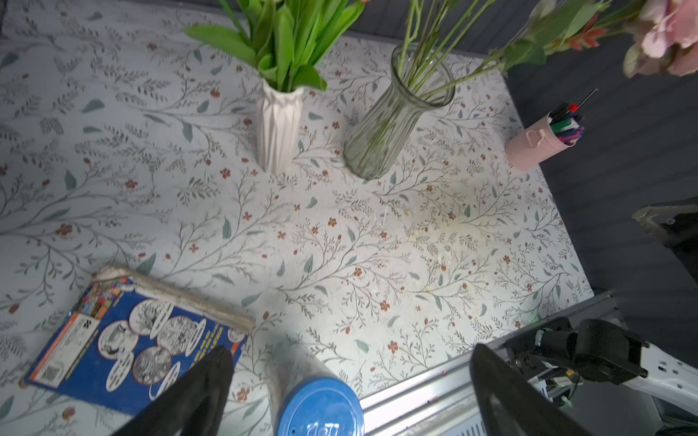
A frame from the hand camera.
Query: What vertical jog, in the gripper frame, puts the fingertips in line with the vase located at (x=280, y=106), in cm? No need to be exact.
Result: Up 7 cm.
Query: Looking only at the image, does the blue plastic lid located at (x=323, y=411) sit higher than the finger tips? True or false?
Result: False.
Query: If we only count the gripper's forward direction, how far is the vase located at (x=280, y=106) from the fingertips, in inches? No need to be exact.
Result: 10 in.
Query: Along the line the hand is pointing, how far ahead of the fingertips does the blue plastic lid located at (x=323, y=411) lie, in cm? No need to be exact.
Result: 4 cm.
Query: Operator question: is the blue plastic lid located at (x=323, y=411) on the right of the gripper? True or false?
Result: False.
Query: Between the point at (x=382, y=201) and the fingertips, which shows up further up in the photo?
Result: The point at (x=382, y=201).
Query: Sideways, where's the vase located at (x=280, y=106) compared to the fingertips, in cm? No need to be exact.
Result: Left 8 cm.
